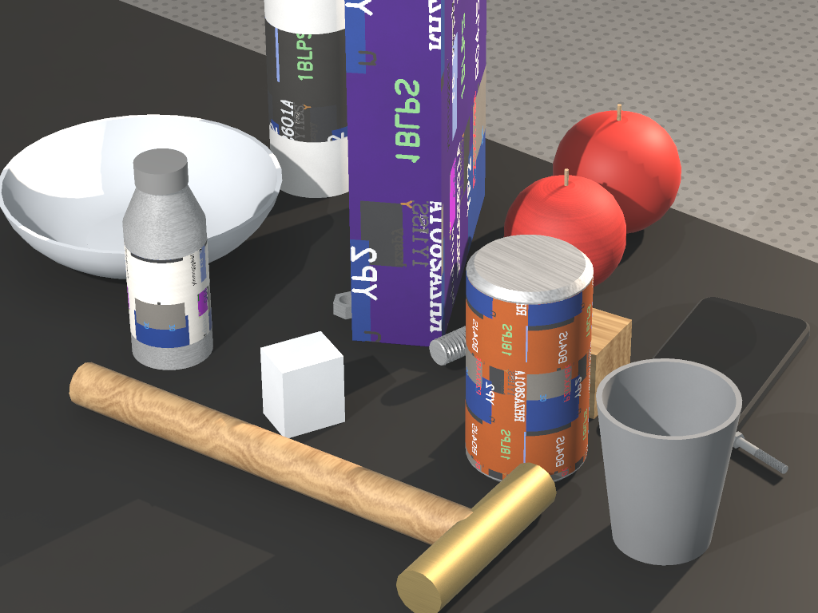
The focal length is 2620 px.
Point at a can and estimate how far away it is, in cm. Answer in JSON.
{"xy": [528, 355], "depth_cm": 135.1}
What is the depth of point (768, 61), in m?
3.287
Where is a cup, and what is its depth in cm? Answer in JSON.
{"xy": [665, 470], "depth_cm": 129.9}
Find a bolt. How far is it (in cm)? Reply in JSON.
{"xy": [759, 453], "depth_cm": 141.4}
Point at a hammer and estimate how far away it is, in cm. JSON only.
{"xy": [336, 483], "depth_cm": 136.8}
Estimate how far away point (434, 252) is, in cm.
148.2
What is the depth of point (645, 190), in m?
1.583
